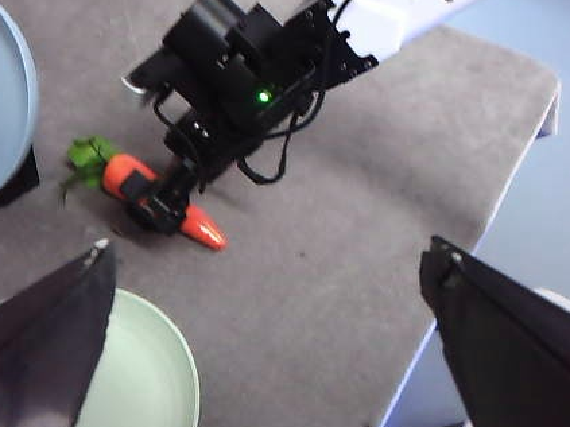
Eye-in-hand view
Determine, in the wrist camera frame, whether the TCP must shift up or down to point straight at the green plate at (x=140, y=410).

Down.

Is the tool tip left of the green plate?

No.

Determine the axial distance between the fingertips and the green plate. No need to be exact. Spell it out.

Two hundred thirty-two millimetres.

